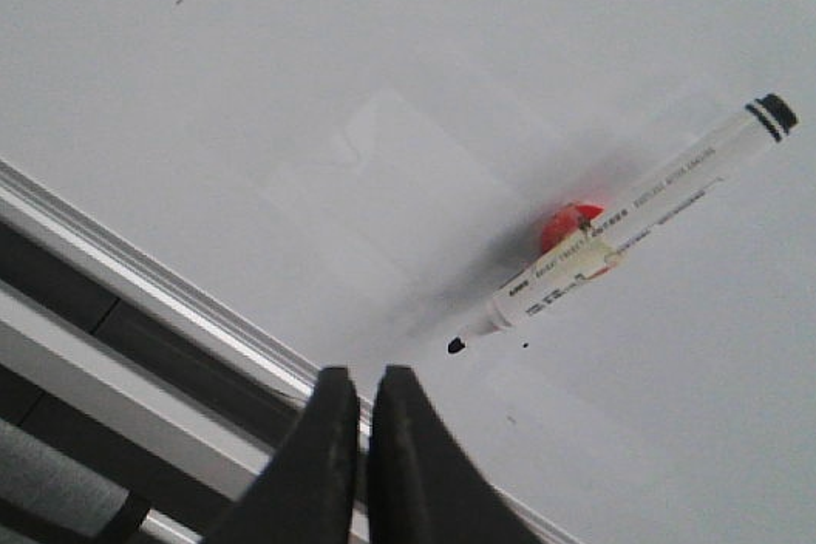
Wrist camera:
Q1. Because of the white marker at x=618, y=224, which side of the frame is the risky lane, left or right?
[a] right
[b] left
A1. a

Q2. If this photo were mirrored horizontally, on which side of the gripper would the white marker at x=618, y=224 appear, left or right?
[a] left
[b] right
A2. a

